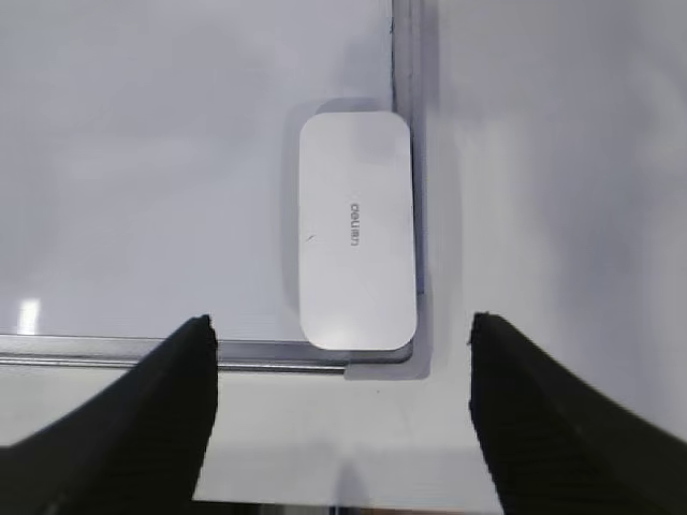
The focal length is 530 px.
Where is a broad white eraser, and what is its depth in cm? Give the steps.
Position in the image: (356, 246)
Opposite edges: (352, 113), (359, 349)
Span in the image = sqrt((359 - 352)**2 + (349 - 113)**2) = 236 px
Physical span ~ 13.1 cm
Distance from the camera = focal length * physical span / span in the image = 530 * 13.1 / 236 = 29.4 cm
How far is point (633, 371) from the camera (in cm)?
30.2
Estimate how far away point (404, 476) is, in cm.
30.2
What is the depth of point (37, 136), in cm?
32.9
